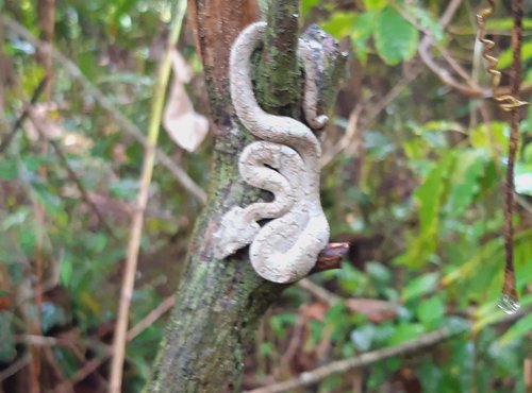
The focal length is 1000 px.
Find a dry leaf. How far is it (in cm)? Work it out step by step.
Location: (183, 109)
Opposite edges: (175, 50), (189, 151)
Size in the image = sqrt((189 - 175)**2 + (151 - 50)**2) = 102 px
True size ~ 7.5 cm
Depth = focal length * true size / size in the image = 1000 * 7.5 / 102 = 73.5 cm
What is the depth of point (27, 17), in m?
1.004
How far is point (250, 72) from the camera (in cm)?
55.3
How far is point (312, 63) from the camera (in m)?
0.561
